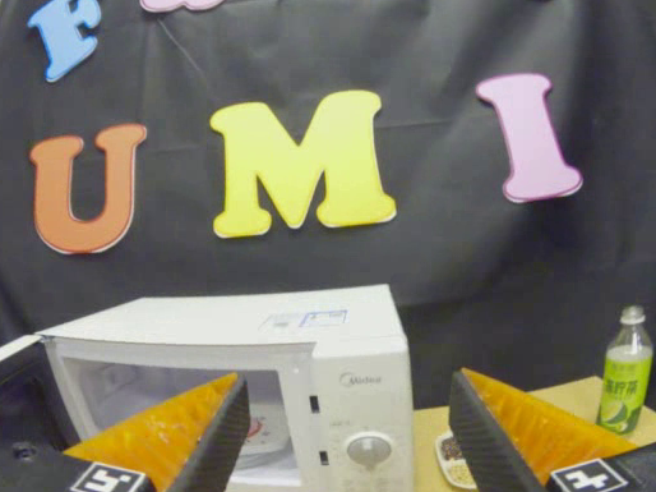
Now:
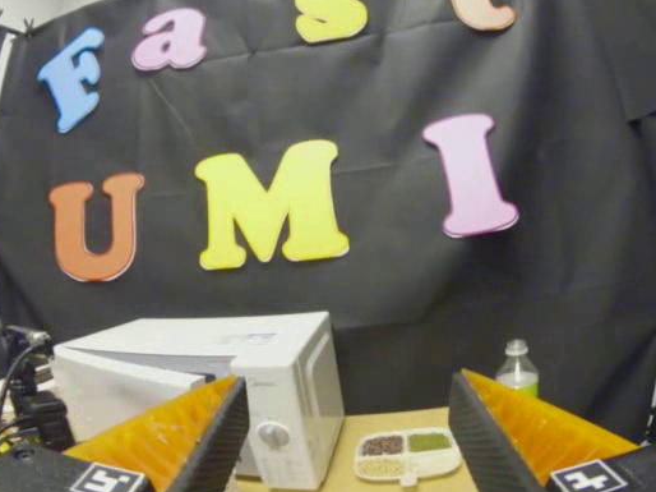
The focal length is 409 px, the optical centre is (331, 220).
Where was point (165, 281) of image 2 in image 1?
[169, 252]
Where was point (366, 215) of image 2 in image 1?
[415, 176]
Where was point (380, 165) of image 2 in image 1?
[430, 121]
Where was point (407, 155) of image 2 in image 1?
[460, 112]
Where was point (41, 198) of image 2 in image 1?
[21, 155]
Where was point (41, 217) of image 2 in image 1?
[20, 178]
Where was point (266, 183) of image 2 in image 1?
[297, 136]
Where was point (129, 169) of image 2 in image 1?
[130, 120]
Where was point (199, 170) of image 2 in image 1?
[216, 121]
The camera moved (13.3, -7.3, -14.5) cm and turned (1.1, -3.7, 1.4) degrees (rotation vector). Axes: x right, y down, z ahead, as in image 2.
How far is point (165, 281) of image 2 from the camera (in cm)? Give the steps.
Match in image 1: (169, 252)
Lens distortion: too large to triangulate
Depth ≈ 91.7 cm
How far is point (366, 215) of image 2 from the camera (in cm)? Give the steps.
Match in image 1: (415, 176)
Lens distortion: too large to triangulate
Depth ≈ 89.1 cm
